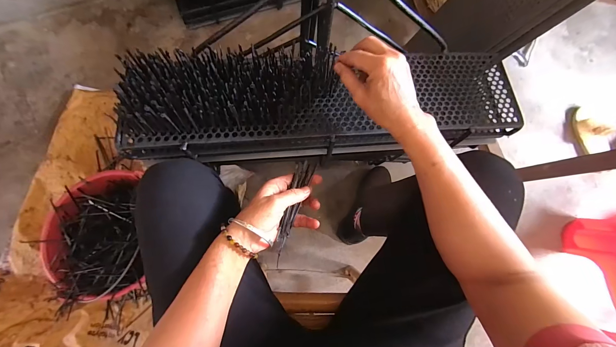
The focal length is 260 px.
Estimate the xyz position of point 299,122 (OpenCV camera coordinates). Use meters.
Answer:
(-0.012, -0.077, 0.393)

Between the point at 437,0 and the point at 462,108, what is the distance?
20.58 inches

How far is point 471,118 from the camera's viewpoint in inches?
16.09

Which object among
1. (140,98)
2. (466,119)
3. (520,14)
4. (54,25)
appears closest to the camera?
(140,98)

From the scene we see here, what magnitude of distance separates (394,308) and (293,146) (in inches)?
11.81

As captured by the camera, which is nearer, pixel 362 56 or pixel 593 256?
pixel 362 56

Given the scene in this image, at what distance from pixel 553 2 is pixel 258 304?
67.2 centimetres

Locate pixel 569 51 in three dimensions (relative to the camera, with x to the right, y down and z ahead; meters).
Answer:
(0.947, -0.442, 0.949)

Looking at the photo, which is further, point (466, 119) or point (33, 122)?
point (33, 122)

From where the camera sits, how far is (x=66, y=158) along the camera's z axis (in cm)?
73.8

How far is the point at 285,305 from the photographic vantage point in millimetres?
524

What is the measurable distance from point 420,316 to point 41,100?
1.133 m

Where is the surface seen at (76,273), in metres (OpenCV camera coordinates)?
(-0.480, 0.208, 0.542)

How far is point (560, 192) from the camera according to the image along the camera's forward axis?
88.7cm

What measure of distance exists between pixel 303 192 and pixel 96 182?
54.0 centimetres

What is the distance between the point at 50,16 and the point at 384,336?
1.270 metres

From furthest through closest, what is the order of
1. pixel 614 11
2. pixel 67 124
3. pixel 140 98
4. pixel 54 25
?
1. pixel 614 11
2. pixel 54 25
3. pixel 67 124
4. pixel 140 98

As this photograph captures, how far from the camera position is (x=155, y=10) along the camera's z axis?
84.8 cm

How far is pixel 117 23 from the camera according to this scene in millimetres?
840

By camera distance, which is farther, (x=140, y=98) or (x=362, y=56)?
(x=140, y=98)

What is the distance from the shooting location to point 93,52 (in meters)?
0.835

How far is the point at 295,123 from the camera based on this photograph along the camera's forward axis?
1.276 ft

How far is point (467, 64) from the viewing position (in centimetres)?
44.8
